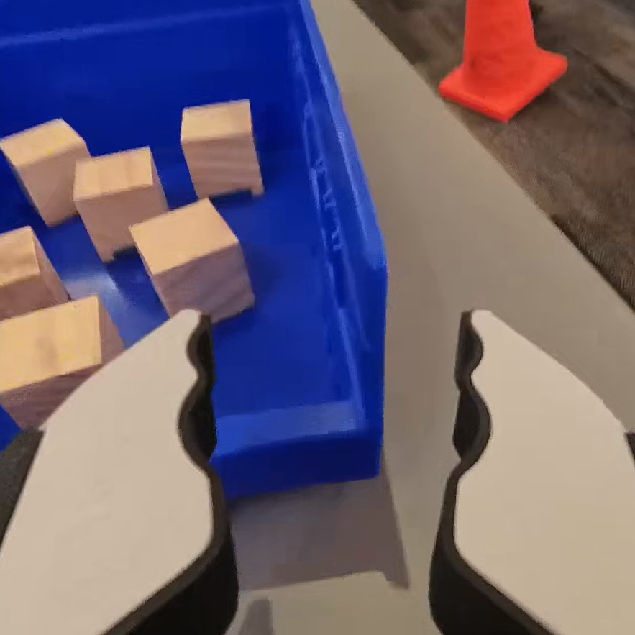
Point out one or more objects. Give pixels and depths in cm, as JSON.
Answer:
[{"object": "table", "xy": [472, 265], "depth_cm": 28.7}]

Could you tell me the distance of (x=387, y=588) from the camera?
0.18 m

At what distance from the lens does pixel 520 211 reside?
315mm

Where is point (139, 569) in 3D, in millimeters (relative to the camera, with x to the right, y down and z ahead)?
(-21, 31, 68)

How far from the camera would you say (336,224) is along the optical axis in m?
0.19

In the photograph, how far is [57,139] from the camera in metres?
0.34

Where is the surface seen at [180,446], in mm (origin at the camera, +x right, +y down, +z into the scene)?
(-21, 20, 87)

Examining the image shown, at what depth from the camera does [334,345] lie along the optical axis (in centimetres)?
22.0

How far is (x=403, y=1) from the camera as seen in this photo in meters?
2.63

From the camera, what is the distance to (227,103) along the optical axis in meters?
0.38

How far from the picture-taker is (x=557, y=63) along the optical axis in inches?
73.32
